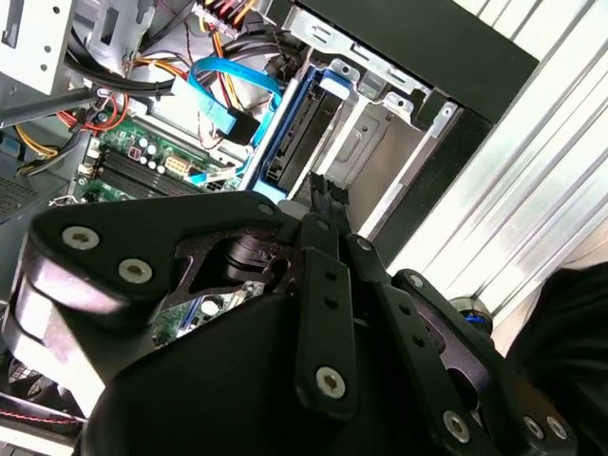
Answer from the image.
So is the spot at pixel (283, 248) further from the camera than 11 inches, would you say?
No.
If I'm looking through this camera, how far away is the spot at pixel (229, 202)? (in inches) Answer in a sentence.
The spot at pixel (229, 202) has a depth from the camera of 4.1 inches.
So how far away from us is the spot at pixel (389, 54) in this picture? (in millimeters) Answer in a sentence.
Measured from the camera, the spot at pixel (389, 54) is 184 millimeters away.
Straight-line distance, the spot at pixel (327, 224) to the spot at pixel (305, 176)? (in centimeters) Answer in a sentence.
From the spot at pixel (327, 224) to the spot at pixel (305, 176) it is 11.5 centimeters.
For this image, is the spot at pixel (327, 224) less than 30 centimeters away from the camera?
Yes.
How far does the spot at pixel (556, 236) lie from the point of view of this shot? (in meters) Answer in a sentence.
The range from the camera to the spot at pixel (556, 236) is 0.421 meters.
